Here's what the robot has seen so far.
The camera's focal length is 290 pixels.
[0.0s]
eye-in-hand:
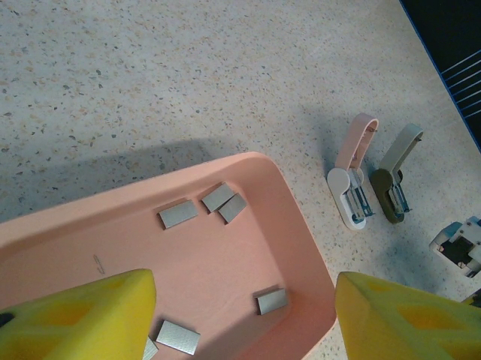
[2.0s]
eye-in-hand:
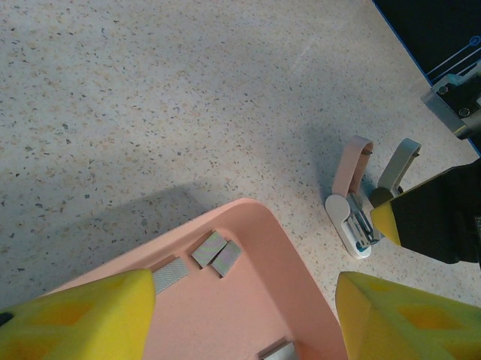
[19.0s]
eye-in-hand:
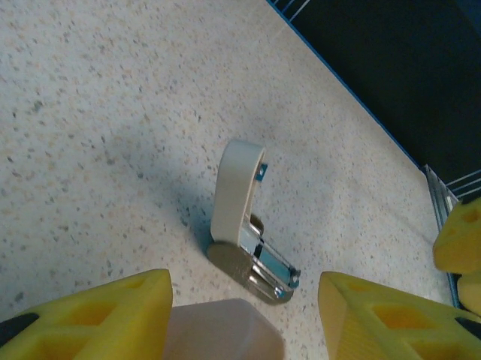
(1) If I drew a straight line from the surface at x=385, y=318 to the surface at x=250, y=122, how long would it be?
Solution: 0.208 m
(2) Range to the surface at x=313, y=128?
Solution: 0.331 m
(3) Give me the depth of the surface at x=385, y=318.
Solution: 0.070 m
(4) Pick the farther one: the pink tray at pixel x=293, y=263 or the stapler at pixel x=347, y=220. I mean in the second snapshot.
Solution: The stapler
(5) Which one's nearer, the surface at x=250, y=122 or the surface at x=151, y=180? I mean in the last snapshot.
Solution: The surface at x=151, y=180
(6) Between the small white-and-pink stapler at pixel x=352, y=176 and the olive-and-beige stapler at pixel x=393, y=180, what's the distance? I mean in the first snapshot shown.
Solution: 0.068 m
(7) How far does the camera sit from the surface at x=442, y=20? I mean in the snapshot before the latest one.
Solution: 0.597 m
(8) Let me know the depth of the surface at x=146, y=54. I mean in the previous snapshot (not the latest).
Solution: 0.258 m
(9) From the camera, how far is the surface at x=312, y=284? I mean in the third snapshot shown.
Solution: 0.211 m
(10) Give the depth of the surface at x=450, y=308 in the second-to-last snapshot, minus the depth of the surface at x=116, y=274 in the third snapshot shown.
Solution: -0.067 m
